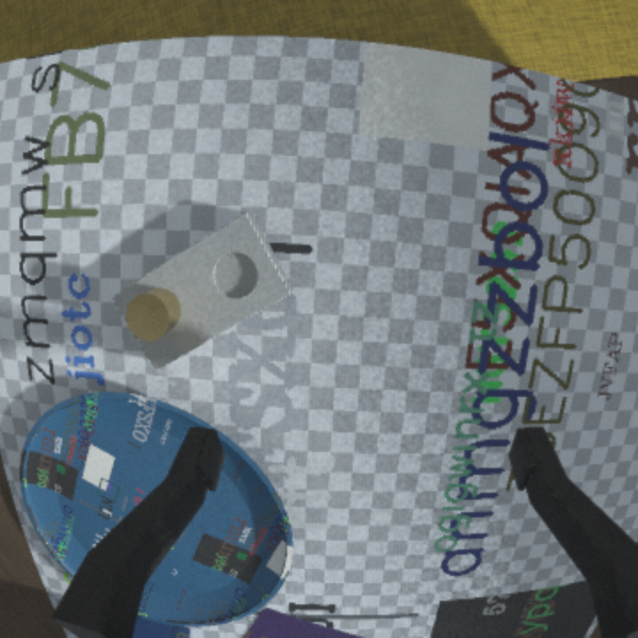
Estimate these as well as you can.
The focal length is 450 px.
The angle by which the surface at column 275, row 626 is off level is 0 degrees.
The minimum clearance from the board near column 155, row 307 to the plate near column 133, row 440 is 0.5 inches.
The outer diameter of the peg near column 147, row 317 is 0.7 inches.
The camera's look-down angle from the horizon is 78 degrees.
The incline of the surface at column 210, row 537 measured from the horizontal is 0 degrees.
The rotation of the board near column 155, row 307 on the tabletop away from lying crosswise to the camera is 29 degrees.
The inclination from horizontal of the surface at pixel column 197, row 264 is 0 degrees.
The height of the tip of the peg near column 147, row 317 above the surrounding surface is 0.5 inches.
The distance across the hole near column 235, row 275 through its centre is 0.7 inches.
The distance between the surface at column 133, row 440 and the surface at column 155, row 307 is 2.9 inches.
